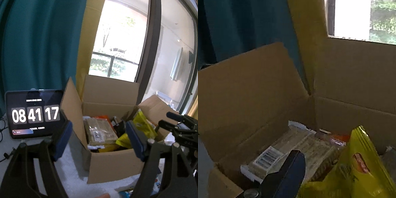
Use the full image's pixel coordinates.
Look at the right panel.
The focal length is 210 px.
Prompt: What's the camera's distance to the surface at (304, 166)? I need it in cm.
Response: I'd say 11.8 cm.

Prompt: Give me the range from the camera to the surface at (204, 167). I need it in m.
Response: It's 0.415 m away.

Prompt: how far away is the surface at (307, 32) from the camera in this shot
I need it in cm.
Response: Around 37.4 cm.

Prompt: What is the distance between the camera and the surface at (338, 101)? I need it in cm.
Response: 37.1 cm or so.

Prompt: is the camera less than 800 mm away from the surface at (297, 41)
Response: yes

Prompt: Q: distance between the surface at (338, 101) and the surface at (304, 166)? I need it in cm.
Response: roughly 26.6 cm

